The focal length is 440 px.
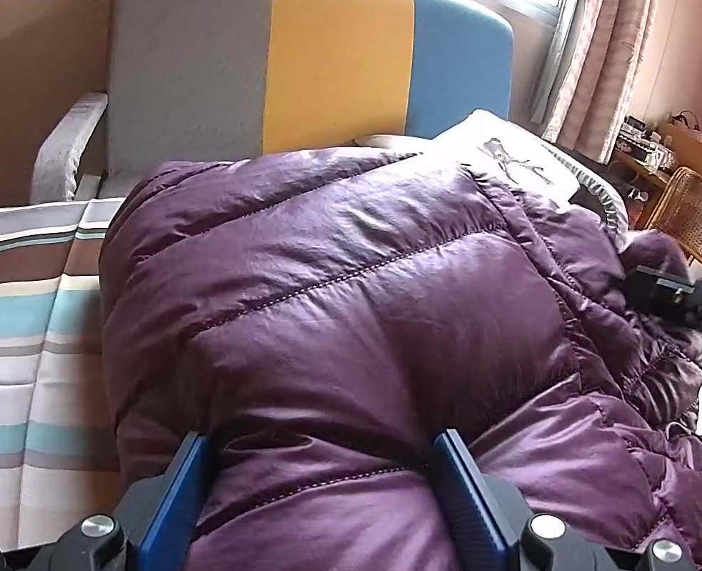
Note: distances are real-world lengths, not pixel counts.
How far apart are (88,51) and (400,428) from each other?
136.2 centimetres

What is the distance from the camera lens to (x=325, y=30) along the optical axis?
0.934 meters

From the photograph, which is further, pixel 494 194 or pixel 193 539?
pixel 494 194

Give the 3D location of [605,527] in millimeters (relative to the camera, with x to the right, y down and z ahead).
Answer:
(78, 69, 99)

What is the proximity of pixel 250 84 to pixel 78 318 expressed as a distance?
0.858 meters

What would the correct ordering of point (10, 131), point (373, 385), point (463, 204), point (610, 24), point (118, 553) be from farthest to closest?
point (610, 24) > point (10, 131) > point (463, 204) > point (373, 385) > point (118, 553)

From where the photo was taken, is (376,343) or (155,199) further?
(155,199)

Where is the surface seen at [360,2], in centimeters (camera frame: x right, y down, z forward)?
(3.9, -71.3, 93.3)

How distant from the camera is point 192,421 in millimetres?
124

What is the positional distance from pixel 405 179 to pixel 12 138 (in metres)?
1.424

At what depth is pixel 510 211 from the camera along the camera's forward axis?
7.39 inches

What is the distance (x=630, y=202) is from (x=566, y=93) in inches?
21.22

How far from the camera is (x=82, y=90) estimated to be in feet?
3.389

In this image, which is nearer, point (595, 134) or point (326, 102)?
point (326, 102)

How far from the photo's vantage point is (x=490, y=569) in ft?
0.232

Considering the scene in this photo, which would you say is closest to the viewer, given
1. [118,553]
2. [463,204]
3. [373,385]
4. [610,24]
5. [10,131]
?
[118,553]

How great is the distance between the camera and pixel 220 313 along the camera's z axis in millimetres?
136

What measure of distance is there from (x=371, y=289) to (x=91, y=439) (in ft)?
0.485

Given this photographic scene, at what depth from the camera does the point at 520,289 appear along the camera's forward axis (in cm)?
15.7

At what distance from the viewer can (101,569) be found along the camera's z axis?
5.6 centimetres

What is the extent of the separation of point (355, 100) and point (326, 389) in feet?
3.427

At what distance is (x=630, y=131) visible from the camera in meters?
1.541

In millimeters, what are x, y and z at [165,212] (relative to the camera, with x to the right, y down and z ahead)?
(-84, -35, 186)
